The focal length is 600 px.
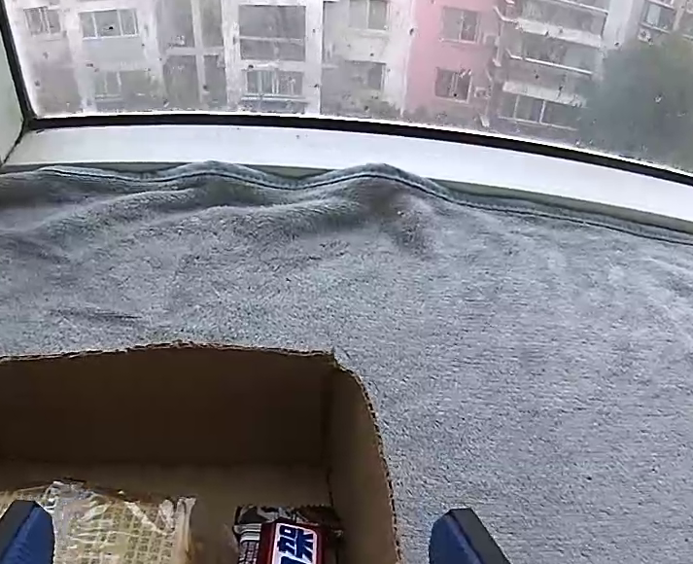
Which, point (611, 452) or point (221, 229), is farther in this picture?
point (221, 229)

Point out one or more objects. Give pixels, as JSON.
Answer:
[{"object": "box", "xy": [390, 481]}]

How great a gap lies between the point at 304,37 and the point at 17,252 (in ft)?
0.738

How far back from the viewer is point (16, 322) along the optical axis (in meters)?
0.286

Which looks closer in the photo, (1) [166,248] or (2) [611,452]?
(2) [611,452]

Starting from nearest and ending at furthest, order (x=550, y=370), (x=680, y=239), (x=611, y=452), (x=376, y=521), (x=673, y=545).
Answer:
(x=376, y=521), (x=673, y=545), (x=611, y=452), (x=550, y=370), (x=680, y=239)

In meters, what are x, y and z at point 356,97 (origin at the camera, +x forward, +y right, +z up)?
(0.393, 0.010, 0.124)

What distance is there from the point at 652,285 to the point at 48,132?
428 millimetres

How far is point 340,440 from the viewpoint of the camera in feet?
0.714

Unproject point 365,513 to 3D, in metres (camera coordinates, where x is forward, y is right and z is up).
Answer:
(0.187, 0.008, -0.075)

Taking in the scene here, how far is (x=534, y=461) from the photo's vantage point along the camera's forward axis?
259mm

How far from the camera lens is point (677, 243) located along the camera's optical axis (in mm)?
391

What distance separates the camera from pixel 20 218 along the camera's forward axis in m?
0.348

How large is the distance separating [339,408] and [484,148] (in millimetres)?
257

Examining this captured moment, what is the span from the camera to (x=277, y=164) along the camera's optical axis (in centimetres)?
38.3

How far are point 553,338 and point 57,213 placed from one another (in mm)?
304

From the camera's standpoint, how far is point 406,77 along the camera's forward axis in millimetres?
383

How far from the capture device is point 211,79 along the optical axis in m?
0.382
